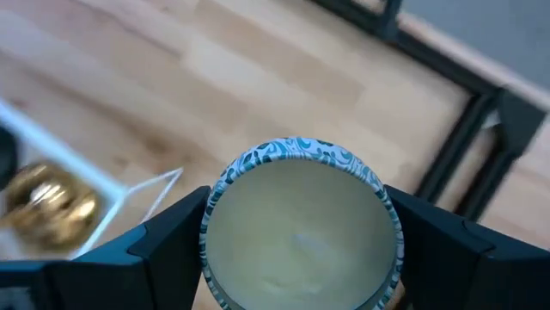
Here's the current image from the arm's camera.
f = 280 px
the blue-patterned tealight candle fingertip range ... 2.5cm.
